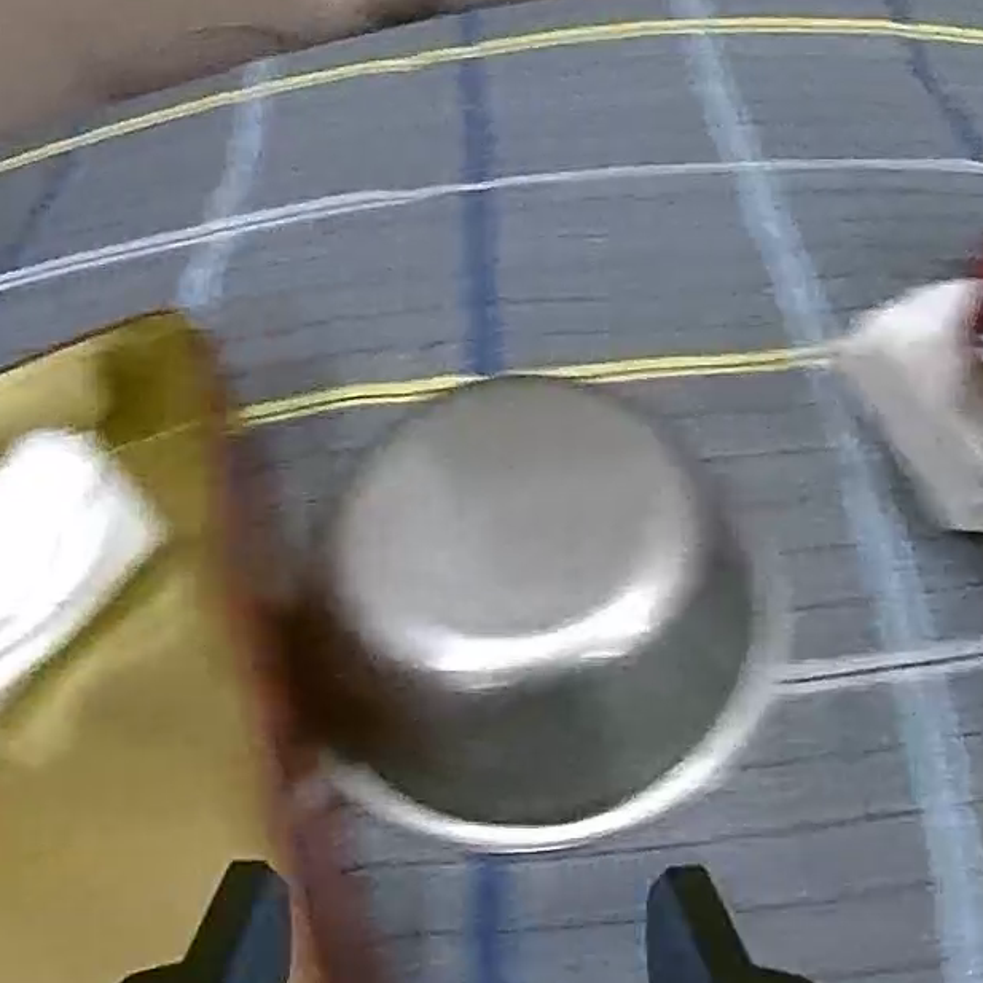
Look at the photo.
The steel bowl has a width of 10.6 centimeters.
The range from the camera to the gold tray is 23.8 centimeters.
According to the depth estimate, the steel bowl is 19.8 centimeters from the camera.
